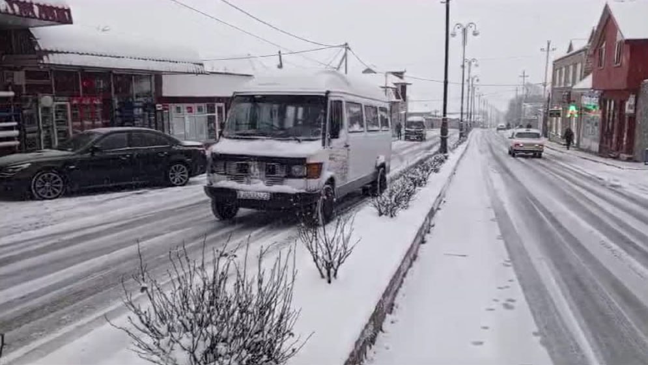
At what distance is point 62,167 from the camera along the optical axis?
11359 millimetres

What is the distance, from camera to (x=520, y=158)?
29.0 m

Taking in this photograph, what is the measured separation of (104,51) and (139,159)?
6.11m

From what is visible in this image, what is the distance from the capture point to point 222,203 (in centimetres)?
906

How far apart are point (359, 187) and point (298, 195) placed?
3.10m

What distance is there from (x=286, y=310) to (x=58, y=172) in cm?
942

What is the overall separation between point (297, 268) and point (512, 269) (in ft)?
9.55

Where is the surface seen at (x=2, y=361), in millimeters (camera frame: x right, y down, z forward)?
(-2465, 1375, 3859)

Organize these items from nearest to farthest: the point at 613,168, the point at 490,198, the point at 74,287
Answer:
the point at 74,287
the point at 490,198
the point at 613,168

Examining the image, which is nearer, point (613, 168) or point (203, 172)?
point (203, 172)

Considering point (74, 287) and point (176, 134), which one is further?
point (176, 134)

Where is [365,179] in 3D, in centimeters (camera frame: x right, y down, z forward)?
(93, -7, 1116)

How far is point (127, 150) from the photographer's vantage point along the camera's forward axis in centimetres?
1244

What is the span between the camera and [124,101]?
2009cm

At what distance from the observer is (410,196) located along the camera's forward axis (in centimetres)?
977

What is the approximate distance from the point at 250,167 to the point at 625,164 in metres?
23.1

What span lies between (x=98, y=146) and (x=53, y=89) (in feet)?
23.6

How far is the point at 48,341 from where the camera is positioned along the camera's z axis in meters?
4.21

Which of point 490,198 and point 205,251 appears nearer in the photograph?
point 205,251

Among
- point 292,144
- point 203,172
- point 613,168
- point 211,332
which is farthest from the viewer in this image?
point 613,168

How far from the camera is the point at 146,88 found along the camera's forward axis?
21.2 m

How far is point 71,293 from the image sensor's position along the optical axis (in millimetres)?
5414

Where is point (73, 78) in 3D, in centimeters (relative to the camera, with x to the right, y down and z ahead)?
(-900, -375, 1809)
